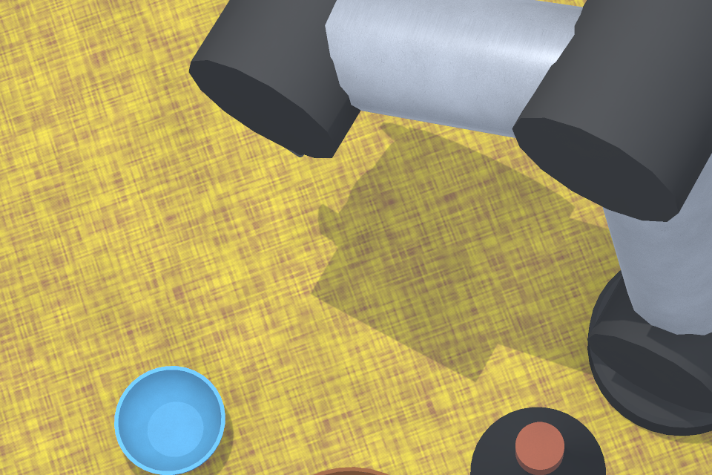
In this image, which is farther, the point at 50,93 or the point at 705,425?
the point at 50,93

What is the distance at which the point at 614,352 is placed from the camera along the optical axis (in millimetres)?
1532

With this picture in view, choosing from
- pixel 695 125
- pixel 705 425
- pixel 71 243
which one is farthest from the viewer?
pixel 71 243

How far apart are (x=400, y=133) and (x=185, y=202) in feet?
0.594

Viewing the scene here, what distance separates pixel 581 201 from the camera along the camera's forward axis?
5.556 ft

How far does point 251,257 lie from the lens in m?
1.697

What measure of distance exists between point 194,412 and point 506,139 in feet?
1.080

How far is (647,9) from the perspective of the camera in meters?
1.194

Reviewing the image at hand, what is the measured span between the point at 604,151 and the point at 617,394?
0.456 metres

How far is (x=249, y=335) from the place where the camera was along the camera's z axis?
5.501ft

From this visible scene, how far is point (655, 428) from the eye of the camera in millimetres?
1617

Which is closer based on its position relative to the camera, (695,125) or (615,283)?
(695,125)

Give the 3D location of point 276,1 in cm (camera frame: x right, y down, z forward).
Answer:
(-4.8, -14.2, 129.0)

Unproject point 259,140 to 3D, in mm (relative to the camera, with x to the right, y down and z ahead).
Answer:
(-77, -78, 1728)

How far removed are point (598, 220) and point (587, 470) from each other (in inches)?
14.29

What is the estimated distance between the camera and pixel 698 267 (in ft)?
4.538

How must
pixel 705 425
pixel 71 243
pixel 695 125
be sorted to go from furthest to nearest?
pixel 71 243
pixel 705 425
pixel 695 125

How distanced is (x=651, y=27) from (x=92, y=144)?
2.181 feet

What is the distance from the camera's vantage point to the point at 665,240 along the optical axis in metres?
1.336

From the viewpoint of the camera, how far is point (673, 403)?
156.9cm

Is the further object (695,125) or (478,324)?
(478,324)

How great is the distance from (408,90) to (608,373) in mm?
423

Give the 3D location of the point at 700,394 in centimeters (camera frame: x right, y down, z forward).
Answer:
(24.3, 11.1, 151.2)
